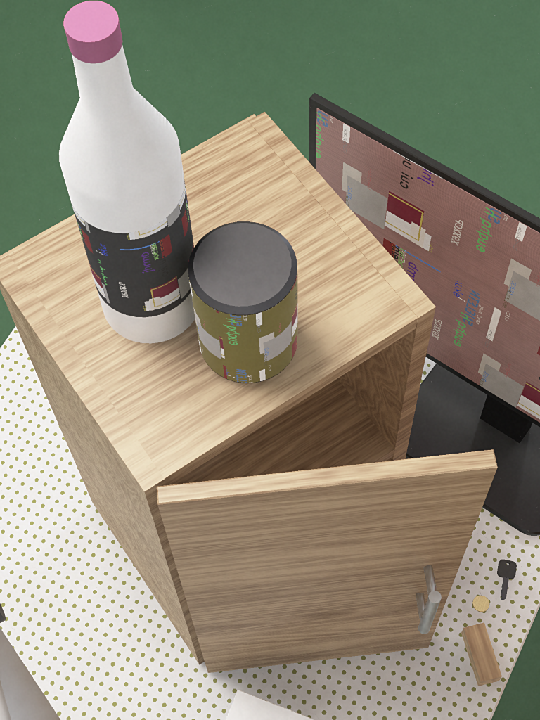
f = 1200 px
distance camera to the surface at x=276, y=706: 1.25 metres
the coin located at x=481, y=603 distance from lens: 1.33 metres
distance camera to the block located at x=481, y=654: 1.29 metres
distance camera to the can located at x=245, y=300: 0.79 metres
